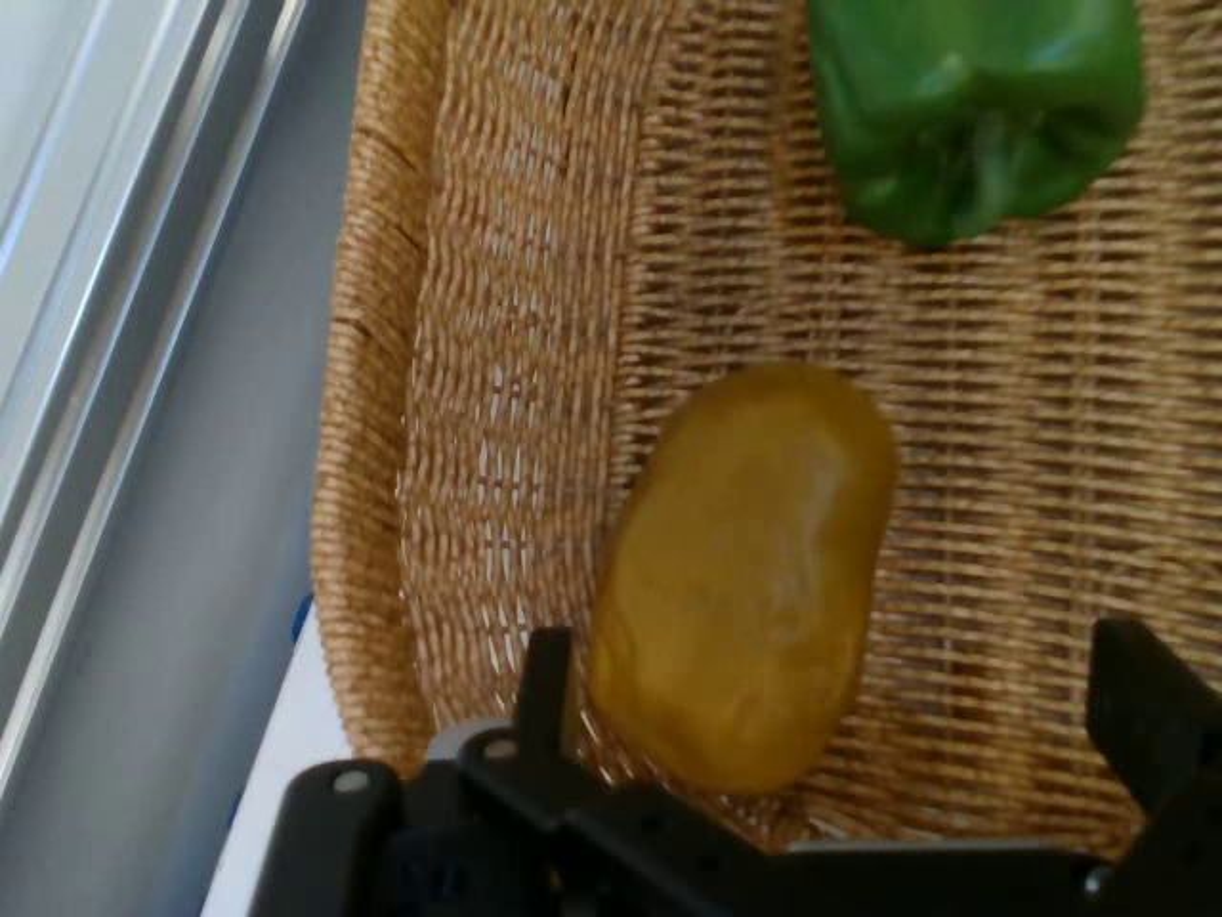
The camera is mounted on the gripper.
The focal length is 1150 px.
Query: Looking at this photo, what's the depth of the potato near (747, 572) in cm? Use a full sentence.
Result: The distance from the camera to the potato near (747, 572) is 23 cm.
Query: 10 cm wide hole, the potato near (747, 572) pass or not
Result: yes
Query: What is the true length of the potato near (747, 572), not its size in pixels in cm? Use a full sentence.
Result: The estimated length of the potato near (747, 572) is 9 cm.
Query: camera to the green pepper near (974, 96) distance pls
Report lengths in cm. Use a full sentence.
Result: In camera coordinates, the green pepper near (974, 96) has a depth of 23 cm.
